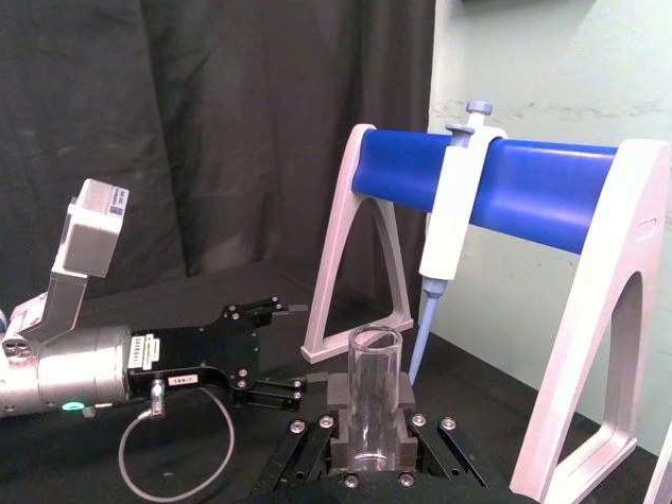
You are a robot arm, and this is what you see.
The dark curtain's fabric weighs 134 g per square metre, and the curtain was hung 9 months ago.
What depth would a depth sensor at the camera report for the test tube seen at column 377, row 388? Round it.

14 cm

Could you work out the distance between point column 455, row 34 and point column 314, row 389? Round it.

68 cm

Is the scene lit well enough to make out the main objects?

Yes, the lighting is bright enough to see the main objects clearly.

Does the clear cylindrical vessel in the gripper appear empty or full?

It appears to be empty.

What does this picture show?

A gripper holds a clear glass tube in front of a white and blue rack with pipettes, with a silver and black robot arm to the left and a dark curtain behind.

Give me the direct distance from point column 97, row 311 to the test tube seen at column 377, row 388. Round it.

64 cm

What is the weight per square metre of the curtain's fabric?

134 g per square metre

